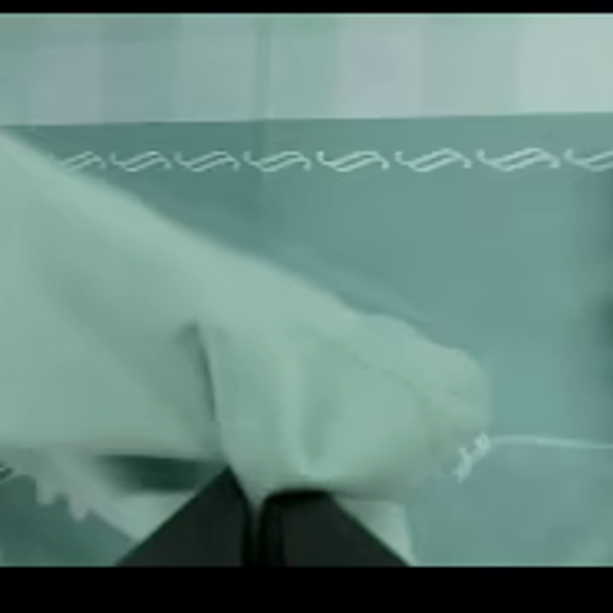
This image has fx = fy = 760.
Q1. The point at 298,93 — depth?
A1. 35.6 cm

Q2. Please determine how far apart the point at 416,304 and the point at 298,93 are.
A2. 11.3 cm

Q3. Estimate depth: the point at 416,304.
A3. 33.6 cm

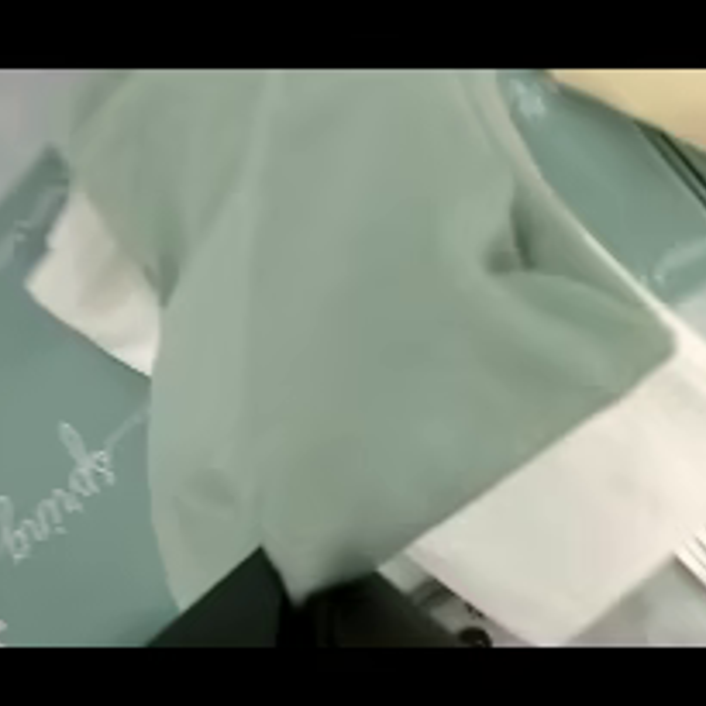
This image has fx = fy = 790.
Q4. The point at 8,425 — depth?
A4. 44.4 cm

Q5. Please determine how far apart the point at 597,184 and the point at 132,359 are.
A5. 24.7 cm

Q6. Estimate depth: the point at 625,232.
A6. 39.3 cm

